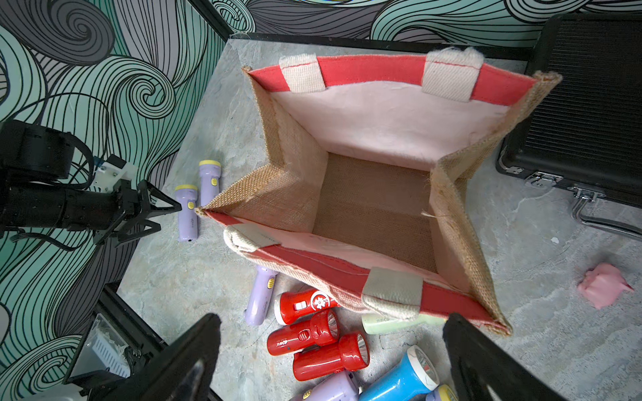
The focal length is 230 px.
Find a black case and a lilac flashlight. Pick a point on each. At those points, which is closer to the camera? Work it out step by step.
Black case: pixel (573, 148), depth ≈ 27.1 cm
Lilac flashlight: pixel (186, 194), depth ≈ 53.4 cm
Depths: 27.1 < 53.4
Closer: black case
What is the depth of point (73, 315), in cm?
57.2
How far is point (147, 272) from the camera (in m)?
0.544
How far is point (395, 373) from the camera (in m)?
0.309
